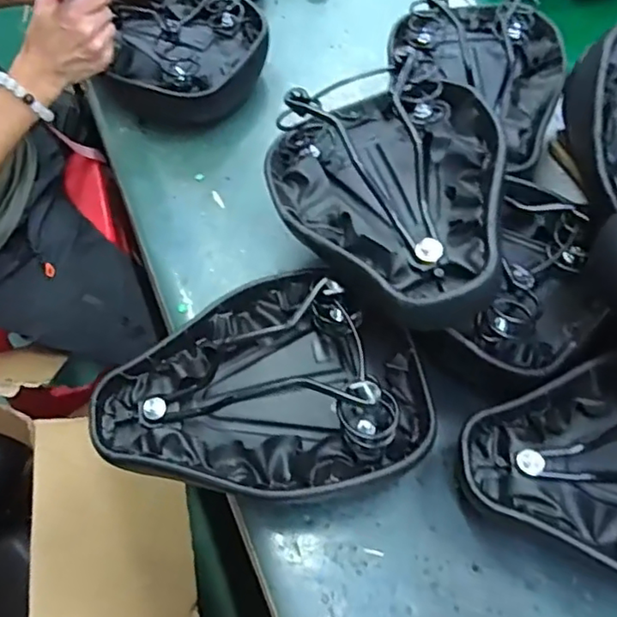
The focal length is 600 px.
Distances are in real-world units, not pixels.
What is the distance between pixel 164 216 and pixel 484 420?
0.397 m

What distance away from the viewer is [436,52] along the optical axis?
70.9cm

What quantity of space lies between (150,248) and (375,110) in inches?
10.84

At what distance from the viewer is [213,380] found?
0.501 m

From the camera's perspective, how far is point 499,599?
0.466m

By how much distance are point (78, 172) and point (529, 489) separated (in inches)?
35.44

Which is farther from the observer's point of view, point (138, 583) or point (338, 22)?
point (338, 22)

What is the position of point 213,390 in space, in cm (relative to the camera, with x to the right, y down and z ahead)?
(-8.0, 6.7, 50.4)

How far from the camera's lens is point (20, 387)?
799 millimetres

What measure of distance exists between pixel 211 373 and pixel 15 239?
465 mm

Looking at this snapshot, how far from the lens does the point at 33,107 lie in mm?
661

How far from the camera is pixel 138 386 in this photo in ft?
1.649

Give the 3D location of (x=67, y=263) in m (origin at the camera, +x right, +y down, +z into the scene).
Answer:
(-0.343, -0.064, 0.840)

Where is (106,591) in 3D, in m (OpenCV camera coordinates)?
(-0.233, 0.324, 0.696)

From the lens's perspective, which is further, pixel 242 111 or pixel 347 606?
pixel 242 111

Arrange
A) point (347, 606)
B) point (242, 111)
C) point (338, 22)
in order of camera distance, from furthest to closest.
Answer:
point (338, 22) → point (242, 111) → point (347, 606)

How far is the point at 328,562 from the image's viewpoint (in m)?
0.479

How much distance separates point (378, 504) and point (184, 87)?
492 mm

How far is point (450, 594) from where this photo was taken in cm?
46.8

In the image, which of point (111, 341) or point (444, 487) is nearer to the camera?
point (444, 487)

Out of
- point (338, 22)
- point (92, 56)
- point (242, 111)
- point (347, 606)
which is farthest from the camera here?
point (338, 22)

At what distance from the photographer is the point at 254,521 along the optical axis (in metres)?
0.498

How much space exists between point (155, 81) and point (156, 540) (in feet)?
1.826
